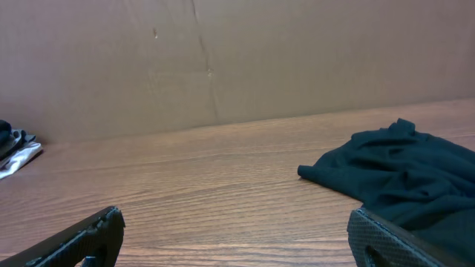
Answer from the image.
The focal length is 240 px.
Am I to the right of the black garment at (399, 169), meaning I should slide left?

no

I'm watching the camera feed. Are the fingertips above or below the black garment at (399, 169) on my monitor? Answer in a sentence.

In the photo, the fingertips are below the black garment at (399, 169).

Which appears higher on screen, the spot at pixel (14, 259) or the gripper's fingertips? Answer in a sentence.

In the camera image, the gripper's fingertips appear higher than the spot at pixel (14, 259).

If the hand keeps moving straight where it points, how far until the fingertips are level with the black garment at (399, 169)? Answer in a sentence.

Measured along the approach axis, the fingertips are short of the black garment at (399, 169) by 21.9 cm.

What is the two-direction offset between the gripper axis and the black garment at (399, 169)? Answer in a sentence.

To line the gripper up with the black garment at (399, 169) in its own frame, it should move 23.4 cm to the right and 11.9 cm down.

